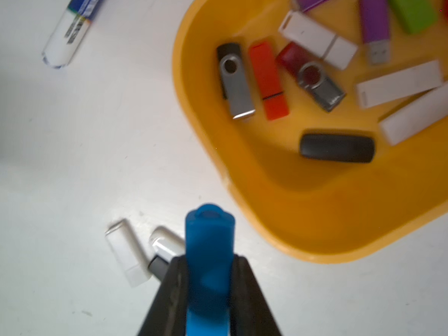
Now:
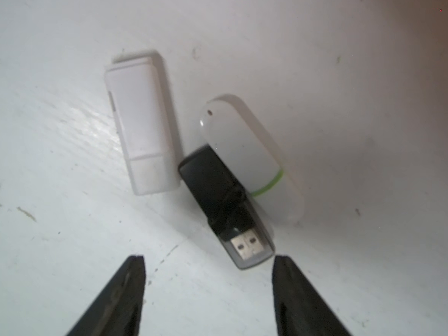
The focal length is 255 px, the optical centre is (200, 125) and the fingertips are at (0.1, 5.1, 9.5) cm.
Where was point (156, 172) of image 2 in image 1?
[138, 273]
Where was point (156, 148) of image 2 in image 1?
[135, 262]
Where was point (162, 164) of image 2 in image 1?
[140, 269]
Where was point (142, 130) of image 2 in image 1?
[127, 256]
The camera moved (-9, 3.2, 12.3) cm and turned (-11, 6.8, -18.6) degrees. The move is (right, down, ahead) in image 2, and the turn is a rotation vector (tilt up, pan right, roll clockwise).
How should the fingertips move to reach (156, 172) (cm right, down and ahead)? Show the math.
In image 1: (138, 273)
Lens distortion: small
Corrected for the turn = (138, 273) rotated by (11, -6.8, 18.6) degrees = (76, 189)
Parallax in x = 76 − 156 = -80 px
Pixels from centre = 76 − 200 = -124 px
Depth = (focal length × move right − pixels from centre × move ahead) ÷ parallax = (255 × (-9) − (-124) × 12.3) ÷ (-80) = (-2295 − (-1525.2)) ÷ (-80) = -769.8 ÷ (-80) = 9.6 cm
Right of the camera ≈ -1.7 cm
Down from the camera ≈ 1.6 cm
Offset = (right, down, depth) − fingertips = (-1.7, 1.6, 9.6) − (0.1, 5.1, 9.5) = (-1.8, -3.5, 0.1) cm
Is that point where the fingertips would close? no
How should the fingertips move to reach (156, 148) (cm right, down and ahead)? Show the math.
In image 1: (135, 262)
Lens distortion: small
Corrected for the turn = (135, 262) rotated by (11, -6.8, 18.6) degrees = (76, 179)
Parallax in x = 76 − 156 = -80 px
Pixels from centre = 76 − 200 = -124 px
Depth = (focal length × move right − pixels from centre × move ahead) ÷ parallax = (255 × (-9) − (-124) × 12.3) ÷ (-80) = (-2295 − (-1525.2)) ÷ (-80) = -769.8 ÷ (-80) = 9.6 cm
Right of the camera = (x − centre x) × depth ÷ focal length = (156 − 200) × 9.6 ÷ 255 = -1.7 cm
Down from the camera = (y − centre y) × depth ÷ focal length = (148 − 125) × 9.6 ÷ 255 = 0.9 cm
Offset = (right, down, depth) − fingertips = (-1.7, 0.9, 9.6) − (0.1, 5.1, 9.5) = (-1.8, -4.2, 0.1) cm
Is that point where the fingertips would close? no
